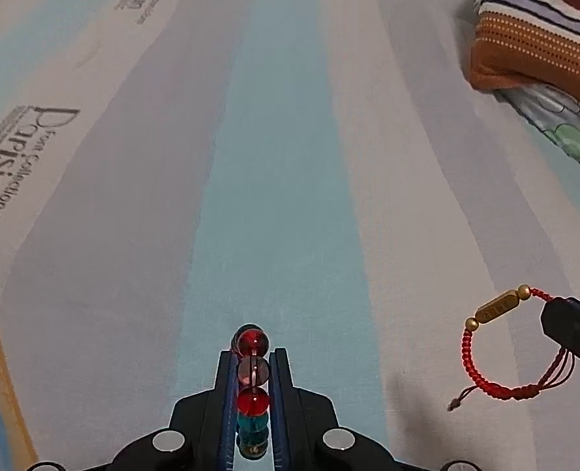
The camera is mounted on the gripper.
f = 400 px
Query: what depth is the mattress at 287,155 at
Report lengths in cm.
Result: 44.0 centimeters
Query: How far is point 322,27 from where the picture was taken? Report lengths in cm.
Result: 73.4 centimeters
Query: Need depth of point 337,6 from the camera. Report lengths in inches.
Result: 32.3 inches
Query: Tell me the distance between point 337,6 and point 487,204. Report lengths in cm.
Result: 61.1 centimeters
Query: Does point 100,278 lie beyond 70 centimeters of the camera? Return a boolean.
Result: False
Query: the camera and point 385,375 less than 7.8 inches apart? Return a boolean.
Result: False
